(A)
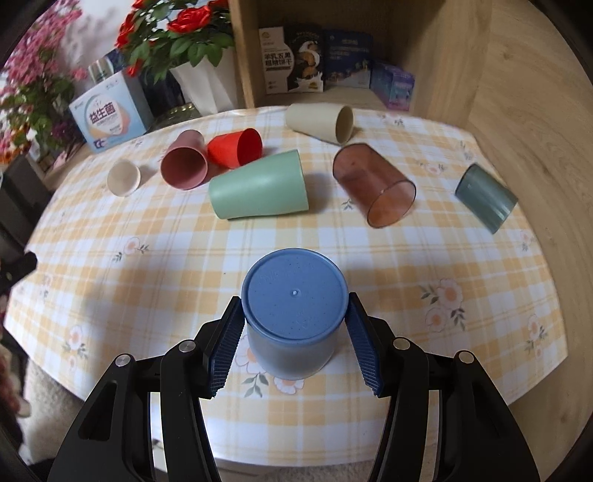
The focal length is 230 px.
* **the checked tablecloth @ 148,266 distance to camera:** 243 millimetres.
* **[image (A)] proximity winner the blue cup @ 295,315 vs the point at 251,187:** The blue cup @ 295,315.
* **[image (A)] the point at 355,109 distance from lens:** 440 millimetres.
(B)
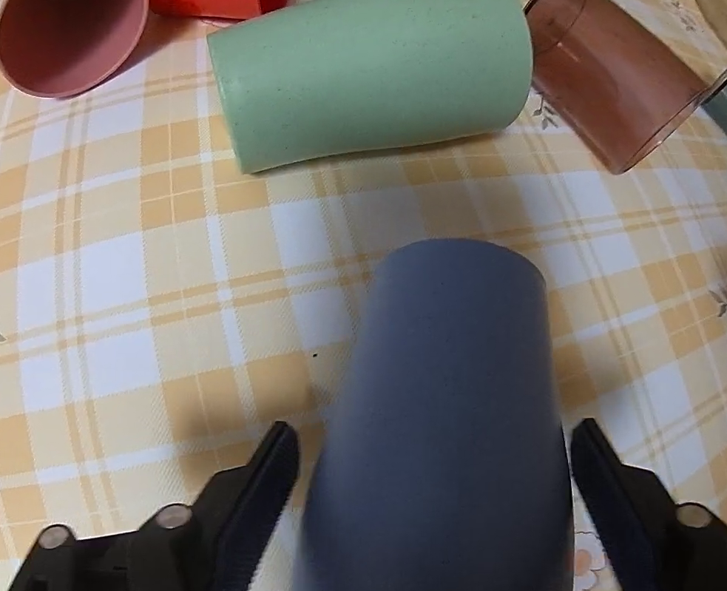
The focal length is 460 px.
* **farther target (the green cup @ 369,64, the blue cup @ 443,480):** The green cup.
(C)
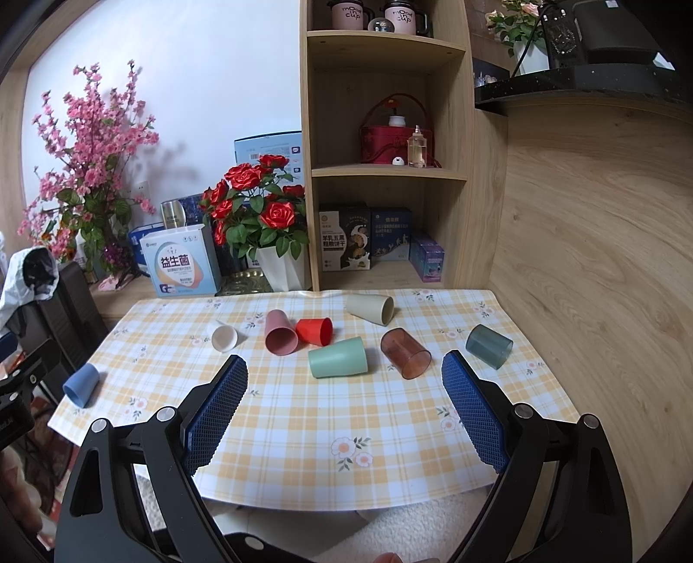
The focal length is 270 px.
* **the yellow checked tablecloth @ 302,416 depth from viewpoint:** 420 millimetres.
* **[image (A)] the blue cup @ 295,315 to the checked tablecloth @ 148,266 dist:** 228 millimetres.
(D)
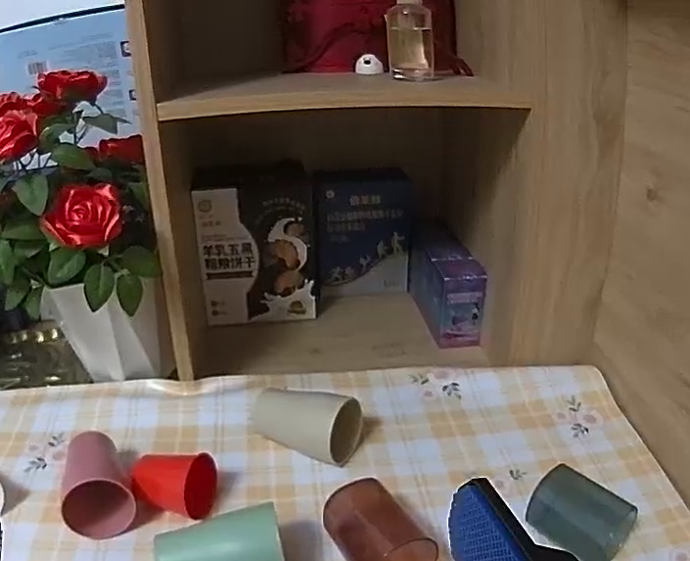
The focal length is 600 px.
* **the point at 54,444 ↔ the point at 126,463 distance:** 102 millimetres.
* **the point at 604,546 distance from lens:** 453 millimetres.
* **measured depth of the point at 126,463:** 595 millimetres.
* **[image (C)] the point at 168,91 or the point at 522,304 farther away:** The point at 168,91.
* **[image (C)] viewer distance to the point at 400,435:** 381 millimetres.
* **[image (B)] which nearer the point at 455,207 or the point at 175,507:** The point at 175,507.
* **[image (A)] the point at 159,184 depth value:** 332 millimetres.
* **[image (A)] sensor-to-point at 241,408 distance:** 160 millimetres.
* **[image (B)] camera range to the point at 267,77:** 123 millimetres.
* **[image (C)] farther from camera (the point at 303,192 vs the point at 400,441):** The point at 303,192.
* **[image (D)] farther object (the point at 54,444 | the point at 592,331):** The point at 592,331.
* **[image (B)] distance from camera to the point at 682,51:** 296 millimetres.
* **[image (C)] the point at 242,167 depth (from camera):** 604 millimetres.
